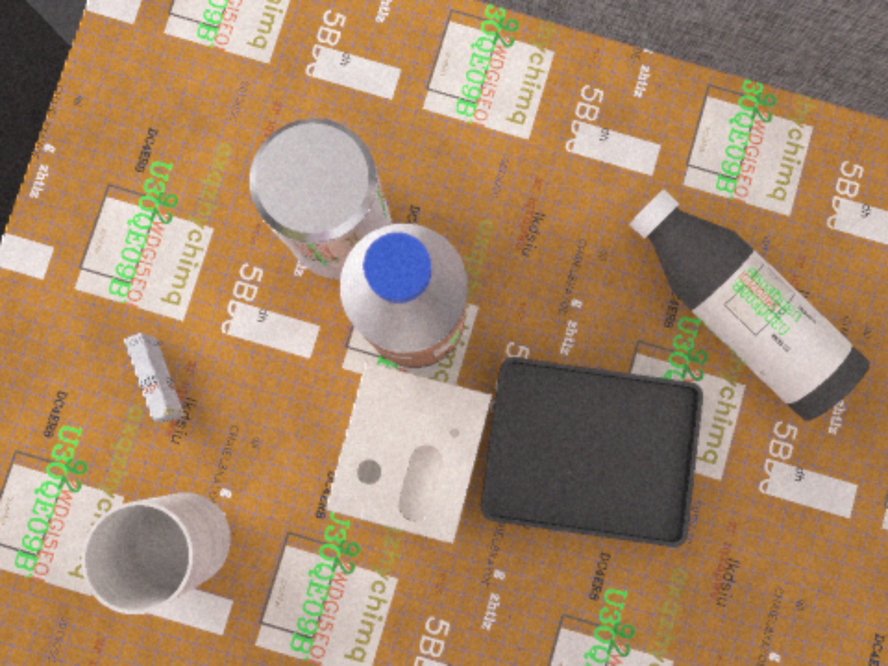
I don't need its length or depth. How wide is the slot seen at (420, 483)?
~1.8 cm

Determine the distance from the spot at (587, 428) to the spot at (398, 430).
~13.6 cm

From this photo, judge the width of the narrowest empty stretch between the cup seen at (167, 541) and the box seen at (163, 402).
~4.5 cm

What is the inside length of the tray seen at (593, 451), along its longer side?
~12.2 cm

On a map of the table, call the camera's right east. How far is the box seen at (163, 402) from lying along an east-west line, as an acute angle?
~69°

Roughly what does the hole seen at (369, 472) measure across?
~1.4 cm

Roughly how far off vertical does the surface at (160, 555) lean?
~90°

